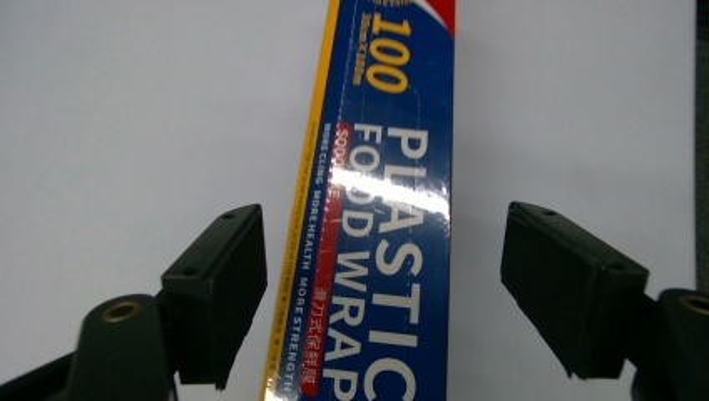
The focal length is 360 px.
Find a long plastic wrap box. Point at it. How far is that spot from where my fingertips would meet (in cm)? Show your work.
Where the fingertips would meet: at (382, 221), depth ≈ 11.2 cm
Long plastic wrap box: at (377, 234), depth ≈ 11.0 cm
Forward = object depth - fingertip depth = 11.0 - 11.2 = -0.2 cm
Right of the fingertips ≈ -0.2 cm
Down from the fingertips ≈ 0.4 cm
Total distance = √(forward² + right² + down²) = √((-0.2)² + (-0.2)² + 0.4²) = 0.5 cm
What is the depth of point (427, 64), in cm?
13.0
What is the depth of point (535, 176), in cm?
17.3
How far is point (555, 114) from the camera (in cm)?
18.3
